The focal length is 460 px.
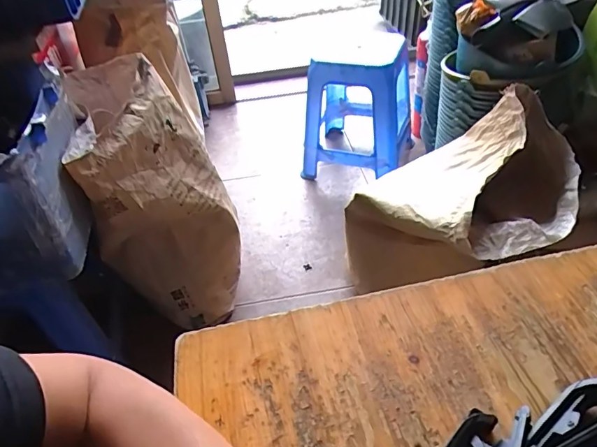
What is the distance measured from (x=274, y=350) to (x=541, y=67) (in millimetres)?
979

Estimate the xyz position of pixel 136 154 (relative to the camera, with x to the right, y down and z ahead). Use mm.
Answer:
(-317, -136, 901)

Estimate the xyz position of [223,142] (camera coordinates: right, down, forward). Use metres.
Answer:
(-0.296, -0.321, 1.812)

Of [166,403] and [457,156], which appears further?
[457,156]

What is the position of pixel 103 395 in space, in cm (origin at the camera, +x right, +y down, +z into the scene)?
(-11.1, 9.8, 26.2)

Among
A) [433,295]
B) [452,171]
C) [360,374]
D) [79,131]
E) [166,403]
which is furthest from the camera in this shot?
[452,171]

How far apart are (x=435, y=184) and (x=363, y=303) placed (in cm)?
86.5

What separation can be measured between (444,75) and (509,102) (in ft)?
0.903

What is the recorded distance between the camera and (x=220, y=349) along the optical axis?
34.9 centimetres

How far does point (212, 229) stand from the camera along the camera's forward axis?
1.158 m

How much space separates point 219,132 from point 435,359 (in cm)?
182.6

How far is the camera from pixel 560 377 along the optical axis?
1.026 ft

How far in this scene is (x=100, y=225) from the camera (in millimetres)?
938

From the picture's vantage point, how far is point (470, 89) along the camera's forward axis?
112.0 centimetres

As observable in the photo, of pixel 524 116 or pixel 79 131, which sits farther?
pixel 524 116

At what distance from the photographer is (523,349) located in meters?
0.330

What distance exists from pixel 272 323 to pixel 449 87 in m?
1.055

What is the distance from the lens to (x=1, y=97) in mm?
759

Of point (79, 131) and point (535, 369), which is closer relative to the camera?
point (535, 369)

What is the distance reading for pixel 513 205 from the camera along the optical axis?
1.002 metres

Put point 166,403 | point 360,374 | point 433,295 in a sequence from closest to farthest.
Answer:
point 166,403 → point 360,374 → point 433,295

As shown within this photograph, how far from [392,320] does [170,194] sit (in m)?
0.742

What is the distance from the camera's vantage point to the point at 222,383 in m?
0.330
